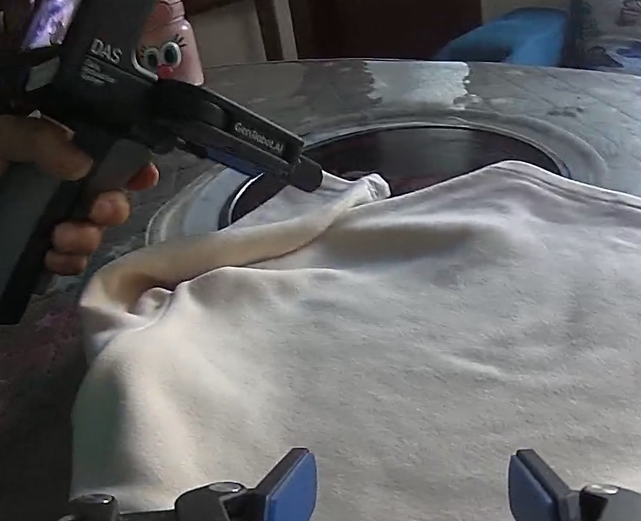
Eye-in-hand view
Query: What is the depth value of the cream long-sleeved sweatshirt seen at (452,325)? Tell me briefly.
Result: I'd estimate 24.7 cm.
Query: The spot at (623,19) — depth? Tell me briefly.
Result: The spot at (623,19) sits about 152.3 cm away.
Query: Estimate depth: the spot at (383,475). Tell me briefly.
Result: 18.5 cm from the camera.
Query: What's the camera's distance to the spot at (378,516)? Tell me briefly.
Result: 17.0 cm.
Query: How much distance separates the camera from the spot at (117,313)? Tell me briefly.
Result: 25.2 cm from the camera.
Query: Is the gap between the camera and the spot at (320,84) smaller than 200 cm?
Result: yes
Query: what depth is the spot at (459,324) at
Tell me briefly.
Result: Depth: 24.6 cm.
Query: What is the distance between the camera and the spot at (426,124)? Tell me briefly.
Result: 49.5 cm from the camera.
